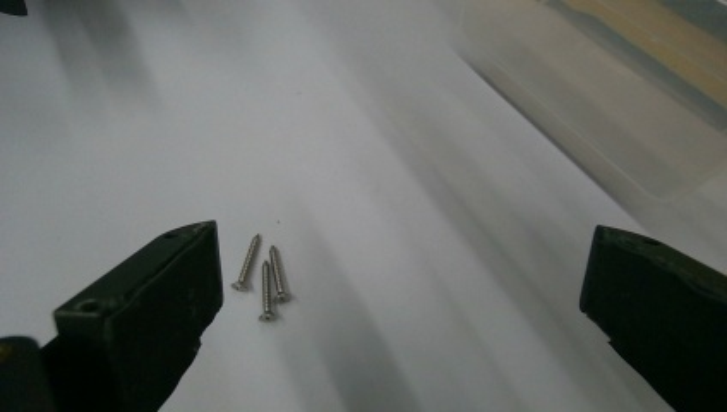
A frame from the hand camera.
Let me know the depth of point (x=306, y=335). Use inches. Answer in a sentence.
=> Point (x=306, y=335) has a depth from the camera of 5.5 in.
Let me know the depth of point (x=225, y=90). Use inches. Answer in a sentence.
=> Point (x=225, y=90) has a depth from the camera of 7.8 in.
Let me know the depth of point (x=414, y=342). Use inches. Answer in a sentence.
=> Point (x=414, y=342) has a depth from the camera of 5.4 in.
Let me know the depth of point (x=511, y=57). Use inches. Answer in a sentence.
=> Point (x=511, y=57) has a depth from the camera of 7.7 in.
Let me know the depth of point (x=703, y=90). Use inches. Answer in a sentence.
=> Point (x=703, y=90) has a depth from the camera of 6.6 in.
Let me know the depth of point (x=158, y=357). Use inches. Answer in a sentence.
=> Point (x=158, y=357) has a depth from the camera of 2.5 in.
